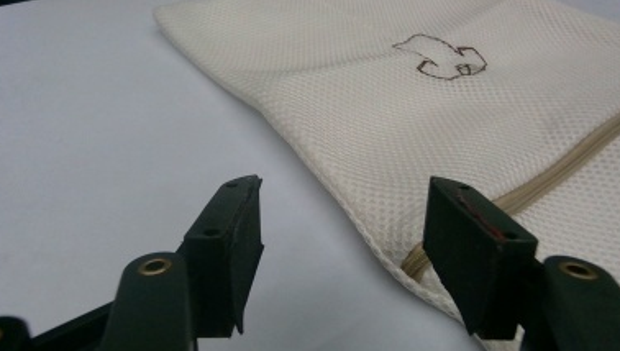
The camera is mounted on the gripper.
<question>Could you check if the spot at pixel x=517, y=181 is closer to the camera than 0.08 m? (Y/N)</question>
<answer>N</answer>
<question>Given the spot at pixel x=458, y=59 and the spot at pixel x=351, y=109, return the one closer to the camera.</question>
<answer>Between the spot at pixel x=458, y=59 and the spot at pixel x=351, y=109, the one that comes first in depth is the spot at pixel x=351, y=109.</answer>
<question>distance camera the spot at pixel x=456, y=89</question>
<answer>The depth of the spot at pixel x=456, y=89 is 0.247 m.</answer>
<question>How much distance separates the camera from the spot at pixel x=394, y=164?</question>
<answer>The scene depth at the spot at pixel x=394, y=164 is 0.197 m.</answer>
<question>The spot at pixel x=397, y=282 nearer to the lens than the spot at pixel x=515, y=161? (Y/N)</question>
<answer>Y</answer>
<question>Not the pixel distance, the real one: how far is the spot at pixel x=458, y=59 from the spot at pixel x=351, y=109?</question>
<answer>The 3D distance between the spot at pixel x=458, y=59 and the spot at pixel x=351, y=109 comes to 0.109 m.</answer>
